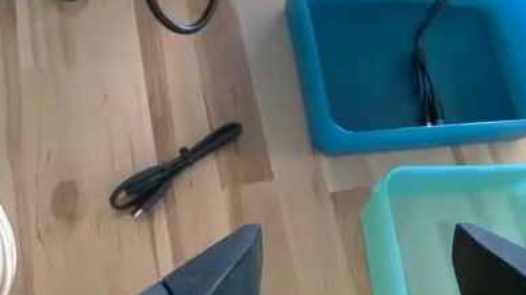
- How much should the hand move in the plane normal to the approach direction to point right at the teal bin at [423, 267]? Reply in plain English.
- In the gripper's frame, pointing the fingers straight at the teal bin at [423, 267] calls for a shift of 0.075 m right and 0.160 m down.
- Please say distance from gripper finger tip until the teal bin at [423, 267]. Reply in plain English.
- Straight-line range from the fingertips to the teal bin at [423, 267]: 0.289 m.
